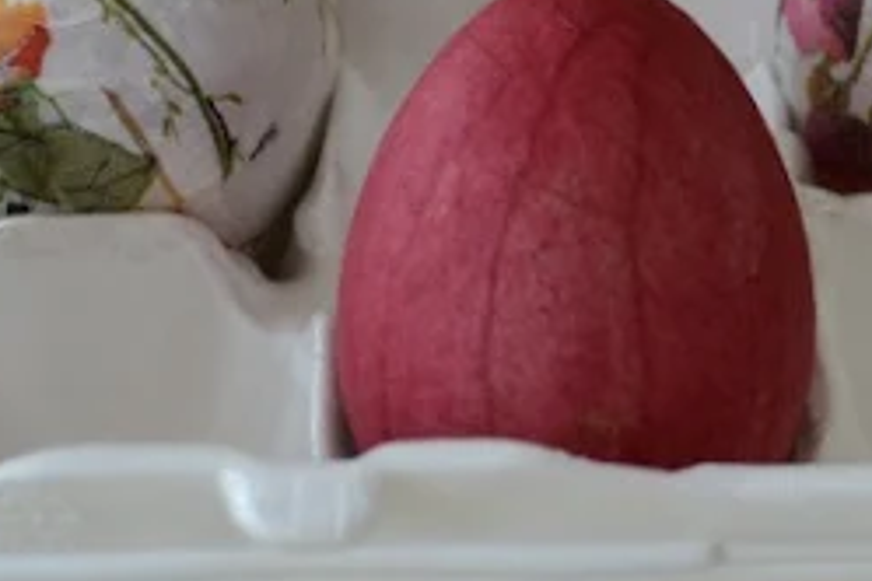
[INFO] the red dyed egg near (579, 243) grasp width (inches): 1.8
[INFO] the white egg with flower pattern near (113, 33) depth (inches): 12.7
